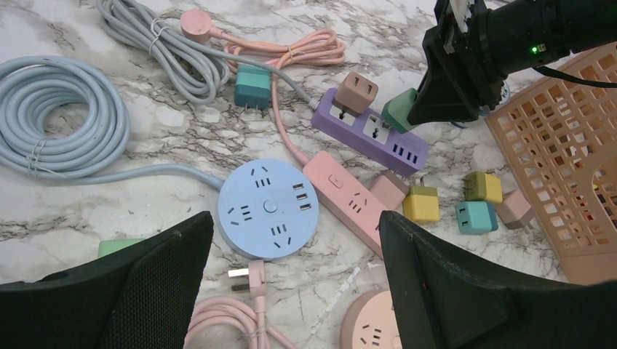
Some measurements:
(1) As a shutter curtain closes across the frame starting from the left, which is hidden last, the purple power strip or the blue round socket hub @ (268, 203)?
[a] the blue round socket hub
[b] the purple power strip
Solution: b
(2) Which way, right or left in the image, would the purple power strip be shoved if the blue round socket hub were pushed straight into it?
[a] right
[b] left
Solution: a
